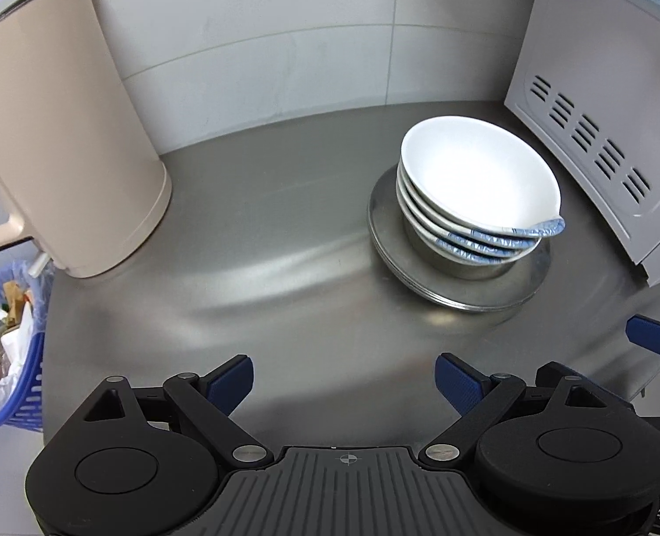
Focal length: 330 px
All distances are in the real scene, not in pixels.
The segment joining point <238, 27> and point <135, 306> has a length of 268 millimetres.
As far as I can tell, point <127, 135> is 220 millimetres from the camera.
Relative to the camera, point <238, 27> sits at a depth of 246 millimetres.
The distance between the lens and point <135, 306> is 232 millimetres.
The distance of point <513, 362> from point <145, 339> is about 272 millimetres.
distance from point <94, 214> to point <301, 309> is roughly 185 millimetres
From the lens, point <513, 362> is about 205 millimetres away.
The range from the camera to point <145, 339> is 217 millimetres.
